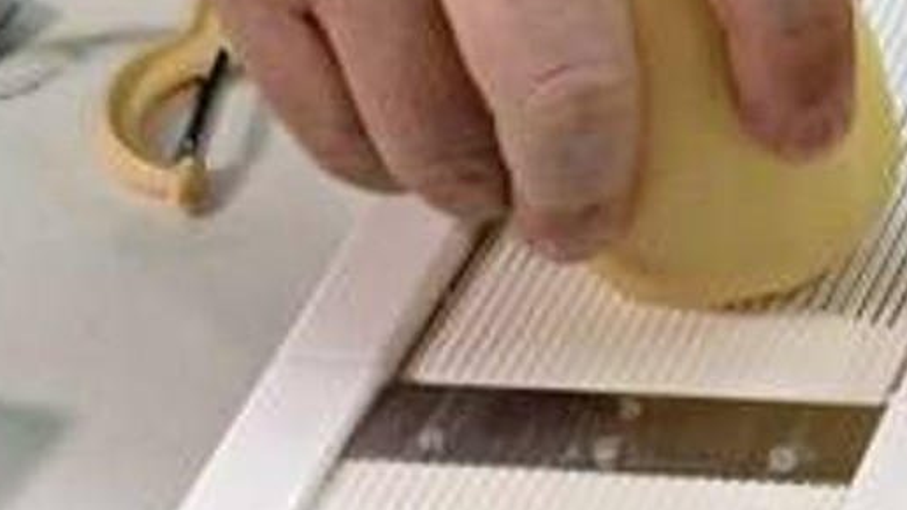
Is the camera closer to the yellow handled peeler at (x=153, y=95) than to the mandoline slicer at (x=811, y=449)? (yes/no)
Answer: No.
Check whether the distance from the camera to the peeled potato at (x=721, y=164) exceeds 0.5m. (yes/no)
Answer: Yes.
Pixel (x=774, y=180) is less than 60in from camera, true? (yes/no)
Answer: Yes.
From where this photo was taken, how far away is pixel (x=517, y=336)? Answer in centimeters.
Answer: 96.4cm.
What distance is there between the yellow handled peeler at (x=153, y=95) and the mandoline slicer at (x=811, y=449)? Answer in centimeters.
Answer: 31.5cm.
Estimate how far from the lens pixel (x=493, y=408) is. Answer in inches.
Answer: 37.5in.
